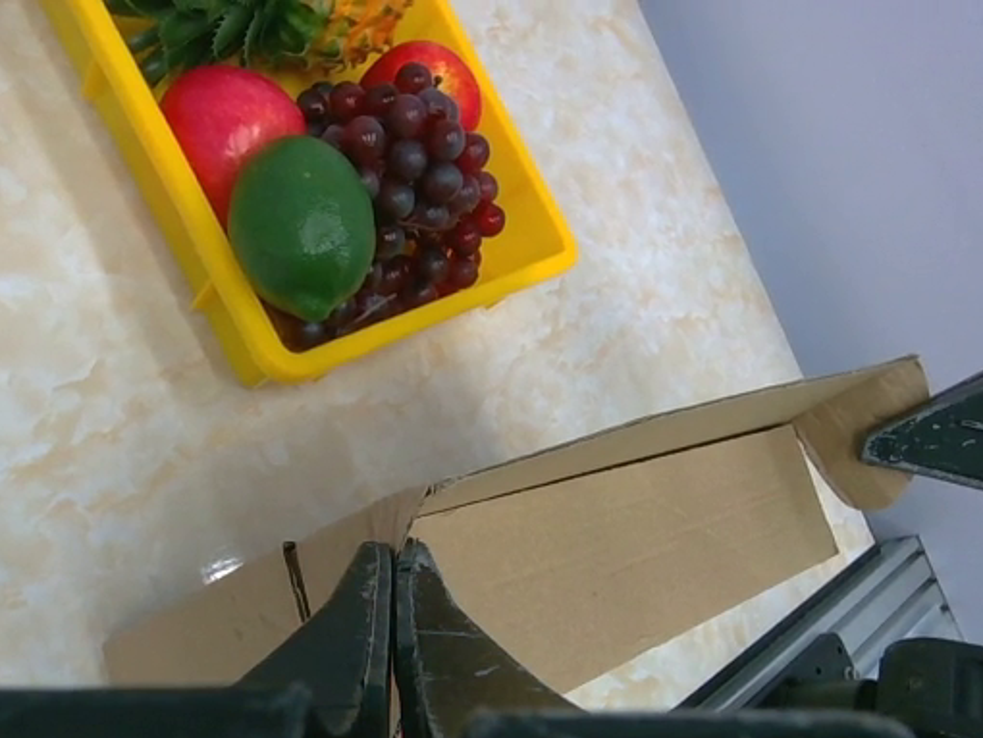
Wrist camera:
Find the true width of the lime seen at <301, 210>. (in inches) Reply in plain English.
A gripper closing on the lime seen at <301, 210> needs an opening of about 2.5 in.

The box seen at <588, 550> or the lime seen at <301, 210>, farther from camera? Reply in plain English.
When the box seen at <588, 550> and the lime seen at <301, 210> are compared by camera distance, the farther is the lime.

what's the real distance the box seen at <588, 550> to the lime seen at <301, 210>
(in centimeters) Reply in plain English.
The vector from the box seen at <588, 550> to the lime seen at <301, 210> has a length of 18.8 cm.

